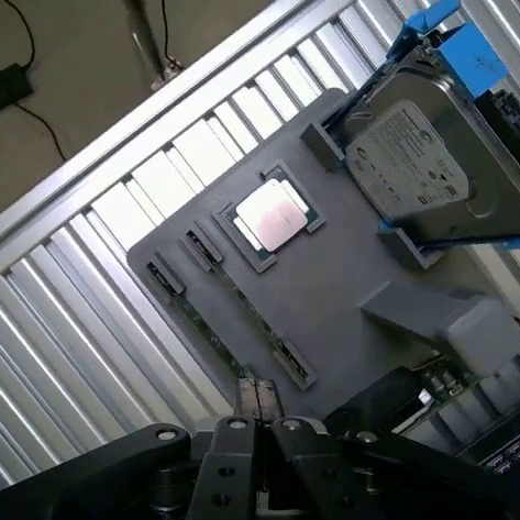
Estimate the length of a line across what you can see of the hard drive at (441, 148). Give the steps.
Physical size ≈ 10.2 cm
Edge pixels: (387, 66), (501, 238)
Size in pixels = √((501 − 387)² + (238 − 66)²) = 206 px
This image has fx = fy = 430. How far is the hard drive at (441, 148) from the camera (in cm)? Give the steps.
Distance = focal length × physical size / size in pixels = 430 × 10.2 / 206 = 21.3 cm
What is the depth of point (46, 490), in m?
0.08
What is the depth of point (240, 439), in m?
0.10
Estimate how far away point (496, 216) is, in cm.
20.5
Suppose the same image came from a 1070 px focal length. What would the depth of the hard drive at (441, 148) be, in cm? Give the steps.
Distance = focal length × physical size / size in pixels = 1070 × 10.2 / 206 = 53.0 cm
